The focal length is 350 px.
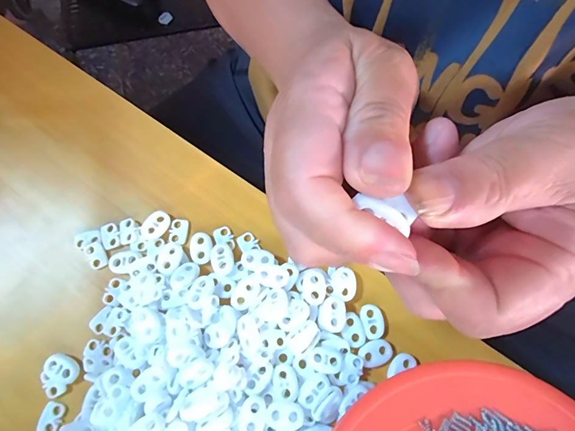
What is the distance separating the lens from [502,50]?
0.161m

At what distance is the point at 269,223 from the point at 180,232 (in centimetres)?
6.4

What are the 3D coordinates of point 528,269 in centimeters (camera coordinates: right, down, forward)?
(7.6, 1.7, 11.1)

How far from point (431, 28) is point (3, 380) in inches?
12.91

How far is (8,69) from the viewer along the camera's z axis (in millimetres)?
293

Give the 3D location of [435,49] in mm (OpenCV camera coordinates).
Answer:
(77, -86, 182)

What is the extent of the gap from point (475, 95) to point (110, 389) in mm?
252

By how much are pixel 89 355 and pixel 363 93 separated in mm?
230

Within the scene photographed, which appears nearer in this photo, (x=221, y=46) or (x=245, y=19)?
(x=245, y=19)

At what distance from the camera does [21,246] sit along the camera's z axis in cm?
24.8

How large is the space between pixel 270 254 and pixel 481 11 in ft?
0.577

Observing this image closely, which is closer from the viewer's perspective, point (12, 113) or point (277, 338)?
point (277, 338)

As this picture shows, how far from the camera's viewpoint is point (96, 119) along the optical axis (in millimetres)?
280

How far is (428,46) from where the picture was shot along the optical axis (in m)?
0.183

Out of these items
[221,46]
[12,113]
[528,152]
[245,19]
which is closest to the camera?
[528,152]

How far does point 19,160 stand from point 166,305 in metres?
0.168

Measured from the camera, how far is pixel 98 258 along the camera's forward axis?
0.804 feet

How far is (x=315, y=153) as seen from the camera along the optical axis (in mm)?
105

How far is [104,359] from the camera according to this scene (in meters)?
0.226

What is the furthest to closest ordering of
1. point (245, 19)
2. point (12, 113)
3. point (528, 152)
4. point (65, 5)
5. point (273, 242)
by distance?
point (65, 5), point (12, 113), point (273, 242), point (245, 19), point (528, 152)

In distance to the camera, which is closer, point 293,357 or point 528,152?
point 528,152

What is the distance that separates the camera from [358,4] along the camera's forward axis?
0.180m

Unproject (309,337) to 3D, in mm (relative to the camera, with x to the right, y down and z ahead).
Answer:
(14, 76, 221)
